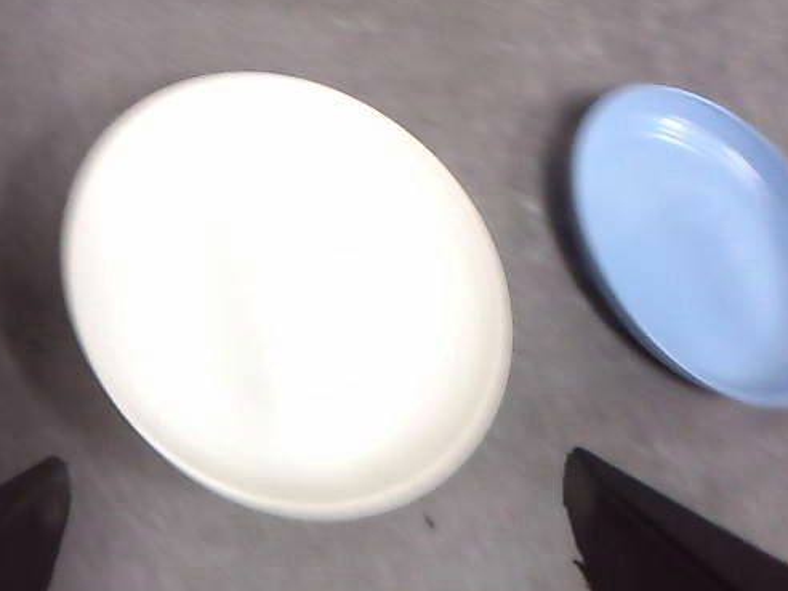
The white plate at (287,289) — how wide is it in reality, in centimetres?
21.0 centimetres
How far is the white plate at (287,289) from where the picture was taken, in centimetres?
34.3 centimetres
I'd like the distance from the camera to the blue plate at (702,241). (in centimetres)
45.3 centimetres
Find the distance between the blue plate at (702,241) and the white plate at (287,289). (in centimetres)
27.7 centimetres
